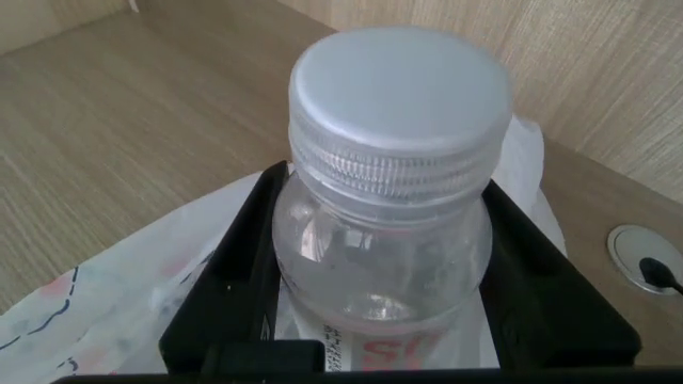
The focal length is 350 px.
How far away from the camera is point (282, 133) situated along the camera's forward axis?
10.09 inches

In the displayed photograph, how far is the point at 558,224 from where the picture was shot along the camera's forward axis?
9.06 inches

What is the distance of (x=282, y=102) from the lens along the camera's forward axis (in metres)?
0.277
